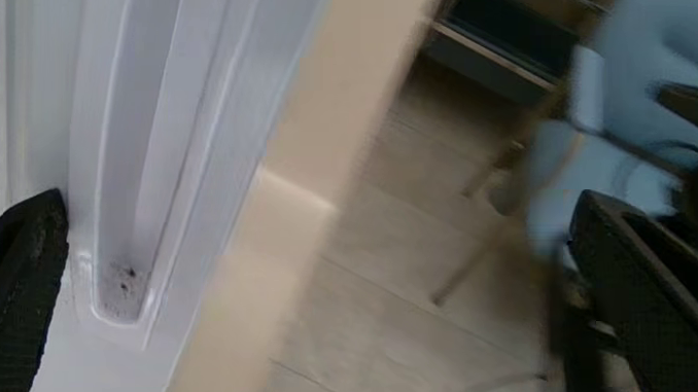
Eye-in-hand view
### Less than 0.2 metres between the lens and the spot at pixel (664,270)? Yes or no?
yes

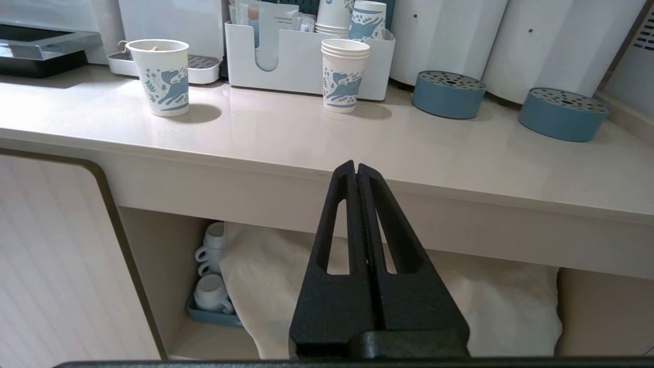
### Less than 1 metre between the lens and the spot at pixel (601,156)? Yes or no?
yes

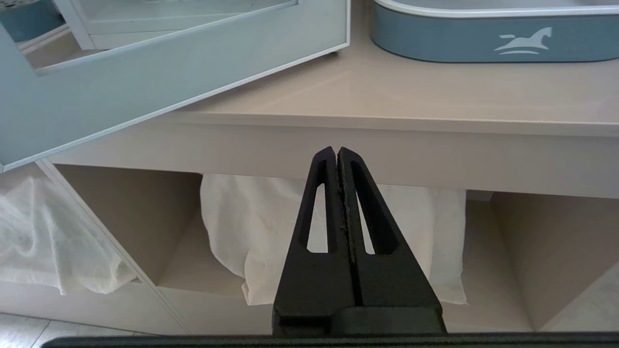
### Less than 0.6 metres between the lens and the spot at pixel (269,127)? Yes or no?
yes

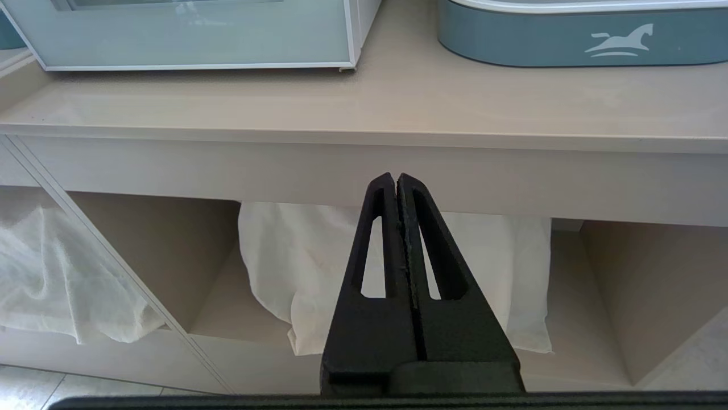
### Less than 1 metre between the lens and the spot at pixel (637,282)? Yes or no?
yes

